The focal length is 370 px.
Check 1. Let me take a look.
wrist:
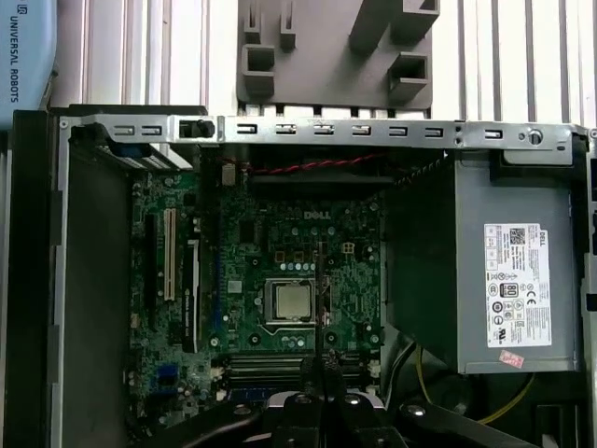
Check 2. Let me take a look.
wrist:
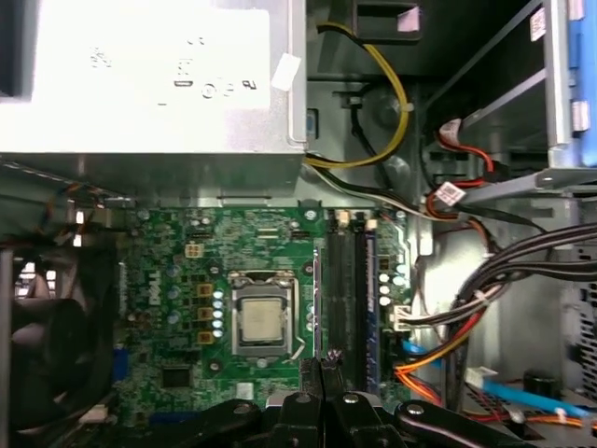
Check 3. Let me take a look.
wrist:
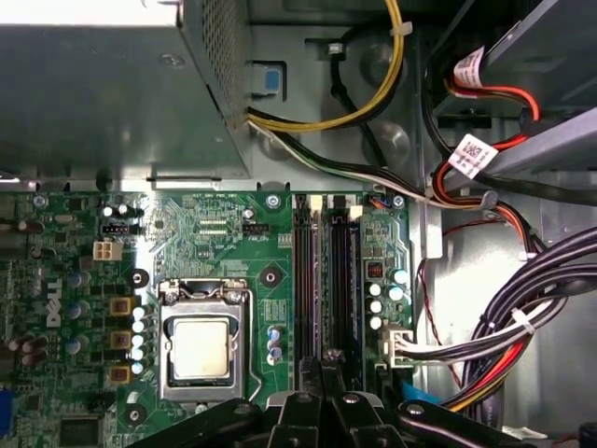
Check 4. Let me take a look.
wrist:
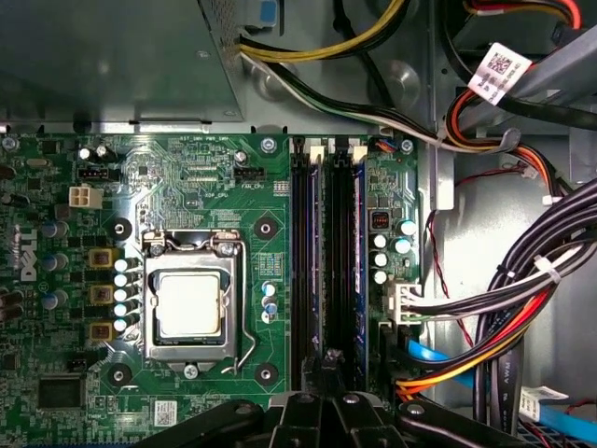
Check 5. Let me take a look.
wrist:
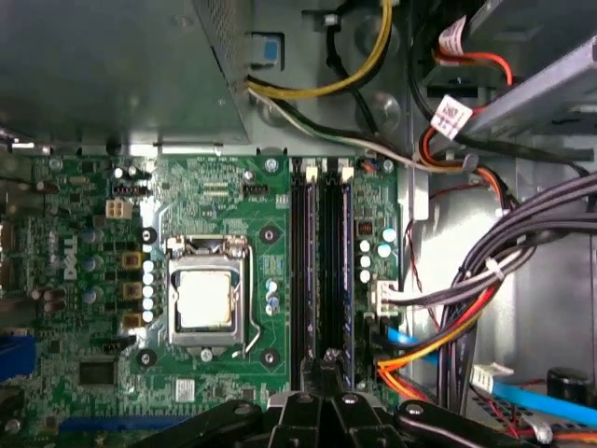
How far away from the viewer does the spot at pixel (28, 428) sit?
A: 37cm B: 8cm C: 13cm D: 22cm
D
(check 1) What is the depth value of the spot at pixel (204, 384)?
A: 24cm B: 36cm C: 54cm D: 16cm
B
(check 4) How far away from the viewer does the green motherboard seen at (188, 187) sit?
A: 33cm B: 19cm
B
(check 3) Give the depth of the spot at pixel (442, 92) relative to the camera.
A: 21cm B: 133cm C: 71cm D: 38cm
A
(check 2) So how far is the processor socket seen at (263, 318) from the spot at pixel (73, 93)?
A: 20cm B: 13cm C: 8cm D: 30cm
A
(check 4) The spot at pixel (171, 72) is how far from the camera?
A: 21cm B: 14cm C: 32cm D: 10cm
B
